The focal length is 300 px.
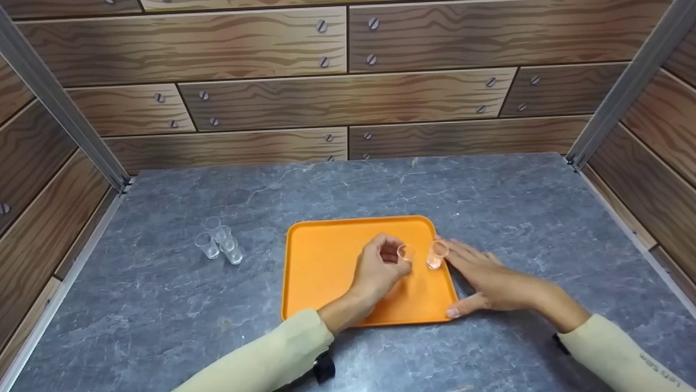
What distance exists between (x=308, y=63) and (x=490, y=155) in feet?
1.70

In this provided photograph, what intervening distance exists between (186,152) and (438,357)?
0.70 m

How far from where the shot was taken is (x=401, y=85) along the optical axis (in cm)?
63.2

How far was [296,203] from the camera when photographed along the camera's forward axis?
2.235 feet

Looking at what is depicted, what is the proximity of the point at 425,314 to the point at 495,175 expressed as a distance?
0.41 m

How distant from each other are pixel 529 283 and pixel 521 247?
173mm

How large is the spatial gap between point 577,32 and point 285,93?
58.0cm

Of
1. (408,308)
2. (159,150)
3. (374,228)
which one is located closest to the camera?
(408,308)

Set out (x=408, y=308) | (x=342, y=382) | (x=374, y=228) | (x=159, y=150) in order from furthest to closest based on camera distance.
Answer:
(x=159, y=150), (x=374, y=228), (x=408, y=308), (x=342, y=382)

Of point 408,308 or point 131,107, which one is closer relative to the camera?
point 408,308

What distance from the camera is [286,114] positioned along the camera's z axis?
2.194ft

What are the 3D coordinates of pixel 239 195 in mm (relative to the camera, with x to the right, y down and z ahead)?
(-260, -1, 701)

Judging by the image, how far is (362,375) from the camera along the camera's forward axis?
1.499ft

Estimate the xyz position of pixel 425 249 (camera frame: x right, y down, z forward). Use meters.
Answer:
(0.151, 0.104, 0.590)

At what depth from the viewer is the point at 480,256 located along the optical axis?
550 millimetres

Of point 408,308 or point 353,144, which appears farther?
point 353,144

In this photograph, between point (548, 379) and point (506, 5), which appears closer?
point (548, 379)

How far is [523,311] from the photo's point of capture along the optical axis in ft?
1.72

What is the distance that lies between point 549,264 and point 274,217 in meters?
0.56

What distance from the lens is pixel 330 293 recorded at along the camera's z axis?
1.782 feet

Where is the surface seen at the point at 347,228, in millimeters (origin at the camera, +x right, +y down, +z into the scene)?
(-3, 67, 624)

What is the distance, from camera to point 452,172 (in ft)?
2.45

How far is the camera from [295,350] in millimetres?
385
